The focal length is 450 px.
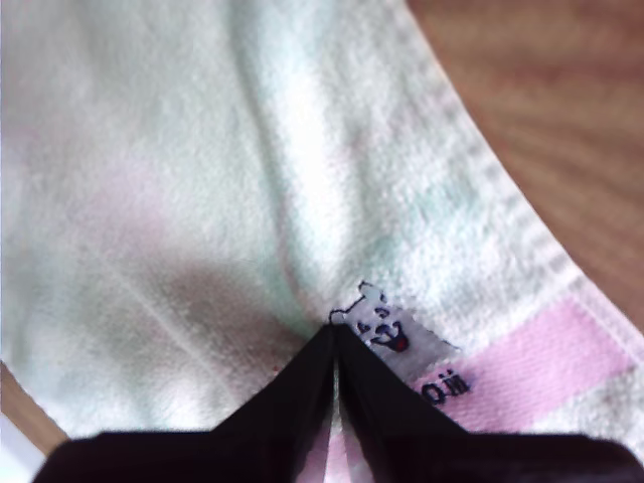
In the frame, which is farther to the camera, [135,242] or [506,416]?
[135,242]

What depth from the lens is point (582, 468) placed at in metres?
0.05

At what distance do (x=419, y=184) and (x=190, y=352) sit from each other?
0.10m

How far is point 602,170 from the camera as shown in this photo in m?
0.09

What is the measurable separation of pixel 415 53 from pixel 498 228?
4.3 cm

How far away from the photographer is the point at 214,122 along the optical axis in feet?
0.41

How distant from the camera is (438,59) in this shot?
0.10 meters

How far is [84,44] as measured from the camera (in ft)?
0.43

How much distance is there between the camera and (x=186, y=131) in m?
0.13

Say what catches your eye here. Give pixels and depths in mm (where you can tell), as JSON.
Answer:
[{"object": "pink band", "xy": [533, 366]}, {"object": "towel", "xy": [200, 150], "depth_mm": 128}, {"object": "small white printed tag", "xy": [388, 328], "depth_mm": 120}]

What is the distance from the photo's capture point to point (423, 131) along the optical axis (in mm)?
104

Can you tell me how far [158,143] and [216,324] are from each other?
0.188ft

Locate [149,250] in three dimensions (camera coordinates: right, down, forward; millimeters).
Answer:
(-57, 2, 145)

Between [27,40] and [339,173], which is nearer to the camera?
[339,173]

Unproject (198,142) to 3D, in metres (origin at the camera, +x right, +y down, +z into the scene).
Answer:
(-0.036, -0.028, 0.127)

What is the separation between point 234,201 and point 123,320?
0.230ft

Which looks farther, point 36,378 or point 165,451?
point 36,378

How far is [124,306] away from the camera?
0.16 m
